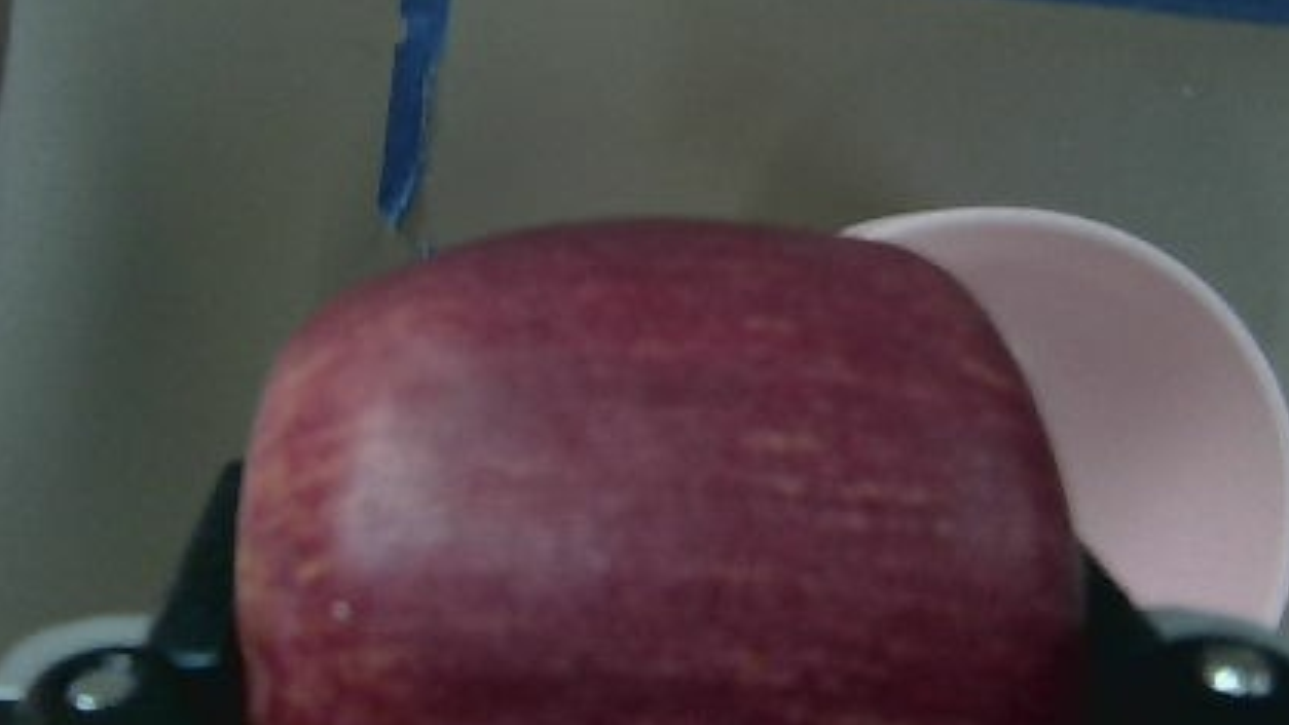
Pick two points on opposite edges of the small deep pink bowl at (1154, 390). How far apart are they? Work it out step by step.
Real size ≈ 9.3 cm
Opposite edges: (992, 207), (1287, 596)
Apparent size = sqrt((1287 - 992)^2 + (596 - 207)^2) = 488 px
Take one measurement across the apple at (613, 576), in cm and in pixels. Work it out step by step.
Real size ≈ 6.8 cm
Opposite edges: (238, 576), (1080, 576)
Apparent size = 1080 - 238 = 842 px
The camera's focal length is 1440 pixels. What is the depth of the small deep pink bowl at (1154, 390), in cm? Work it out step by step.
Depth = focal length * real size / apparent size = 1440 * 9.3 / 488 = 27.4 cm
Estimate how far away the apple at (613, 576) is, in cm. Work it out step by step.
Depth = focal length * real size / apparent size = 1440 * 6.8 / 842 = 11.6 cm
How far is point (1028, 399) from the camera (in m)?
0.127
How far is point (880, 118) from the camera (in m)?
0.297
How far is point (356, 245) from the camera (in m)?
0.292
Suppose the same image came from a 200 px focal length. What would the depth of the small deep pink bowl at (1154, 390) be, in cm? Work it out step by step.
Depth = focal length * real size / apparent size = 200 * 9.3 / 488 = 3.8 cm
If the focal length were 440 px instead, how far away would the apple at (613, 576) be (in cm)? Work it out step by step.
Depth = focal length * real size / apparent size = 440 * 6.8 / 842 = 3.6 cm
